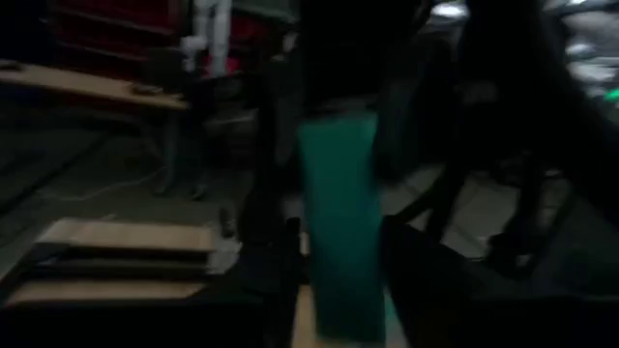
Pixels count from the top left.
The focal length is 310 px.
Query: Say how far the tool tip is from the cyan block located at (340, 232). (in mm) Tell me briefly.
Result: The distance from the fingertips to the cyan block located at (340, 232) is 11 millimeters.
